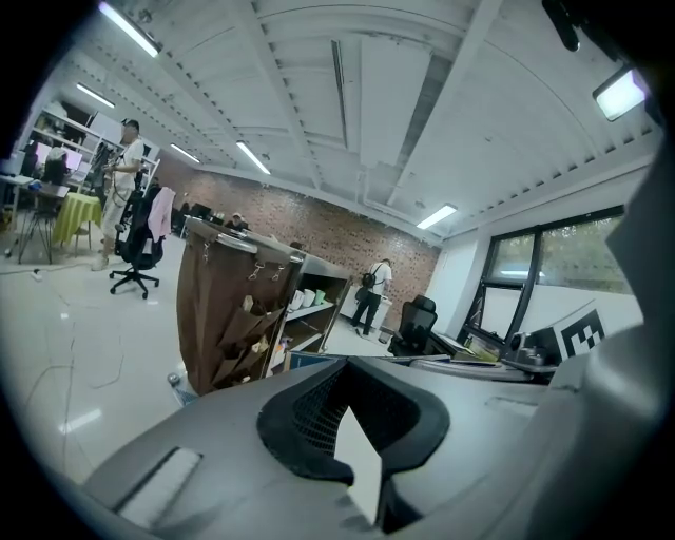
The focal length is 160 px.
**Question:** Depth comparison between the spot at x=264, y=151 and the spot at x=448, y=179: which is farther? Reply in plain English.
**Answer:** I'd go with the spot at x=264, y=151.

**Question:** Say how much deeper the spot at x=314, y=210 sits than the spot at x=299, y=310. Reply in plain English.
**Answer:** Estimated 2.89 m.

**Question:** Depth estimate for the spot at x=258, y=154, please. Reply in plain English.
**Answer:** Roughly 2.65 m from the viewpoint.

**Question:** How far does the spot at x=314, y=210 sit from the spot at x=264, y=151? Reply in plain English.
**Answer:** Around 1.86 m.

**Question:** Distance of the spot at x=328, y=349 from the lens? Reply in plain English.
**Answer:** 1.81 m from the camera.

